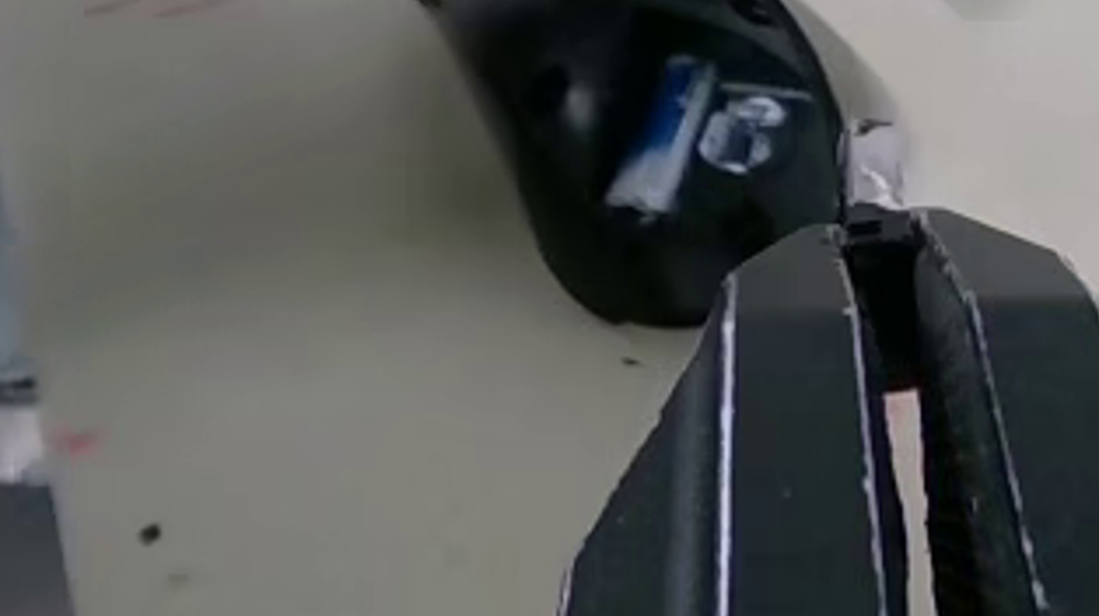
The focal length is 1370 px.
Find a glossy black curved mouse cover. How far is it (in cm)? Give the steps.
Location: (652, 85)
Opposite edges: (509, 159), (804, 31)
Span in the image = √((804 − 509)² + (159 − 31)²) = 322 px
Actual span ≈ 5.8 cm
Depth = focal length × actual span / span in the image = 1370 × 5.8 / 322 = 24.7 cm
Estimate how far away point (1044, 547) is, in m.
0.062
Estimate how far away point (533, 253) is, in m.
0.248
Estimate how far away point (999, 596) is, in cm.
6.3
